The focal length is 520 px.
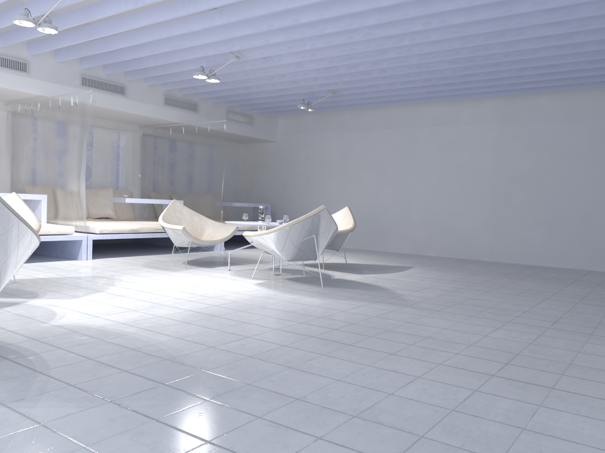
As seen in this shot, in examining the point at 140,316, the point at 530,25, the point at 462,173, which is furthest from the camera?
the point at 462,173

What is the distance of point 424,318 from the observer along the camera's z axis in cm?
361

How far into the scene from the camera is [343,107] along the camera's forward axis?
911 cm

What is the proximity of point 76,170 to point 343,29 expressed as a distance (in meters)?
3.49

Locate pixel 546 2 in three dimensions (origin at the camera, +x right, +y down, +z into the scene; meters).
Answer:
(2.01, -1.86, 4.33)

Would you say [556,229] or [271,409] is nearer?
[271,409]

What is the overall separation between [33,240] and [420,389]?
2.00 metres

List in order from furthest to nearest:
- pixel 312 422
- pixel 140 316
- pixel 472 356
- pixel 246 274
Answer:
pixel 246 274
pixel 140 316
pixel 472 356
pixel 312 422

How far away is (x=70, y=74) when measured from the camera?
6883 millimetres

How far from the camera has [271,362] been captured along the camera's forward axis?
8.06 feet

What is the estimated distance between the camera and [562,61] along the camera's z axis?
585 centimetres

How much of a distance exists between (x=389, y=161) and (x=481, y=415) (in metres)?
7.47

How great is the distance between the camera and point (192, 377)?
86.8 inches

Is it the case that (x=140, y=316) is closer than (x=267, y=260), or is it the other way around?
(x=140, y=316)

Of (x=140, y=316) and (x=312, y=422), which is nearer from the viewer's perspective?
(x=312, y=422)

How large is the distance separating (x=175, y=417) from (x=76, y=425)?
31 centimetres

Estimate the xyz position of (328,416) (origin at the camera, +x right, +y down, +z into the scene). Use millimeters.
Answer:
(93, 672, 1853)

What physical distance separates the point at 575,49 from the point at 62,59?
5983 millimetres

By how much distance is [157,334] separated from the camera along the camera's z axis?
2892mm

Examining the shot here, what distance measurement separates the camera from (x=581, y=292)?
5.11 meters

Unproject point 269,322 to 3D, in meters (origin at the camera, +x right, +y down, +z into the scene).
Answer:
(-0.20, 0.60, 3.27)

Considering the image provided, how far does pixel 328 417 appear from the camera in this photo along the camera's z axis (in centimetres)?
184

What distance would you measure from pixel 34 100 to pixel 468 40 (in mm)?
5344
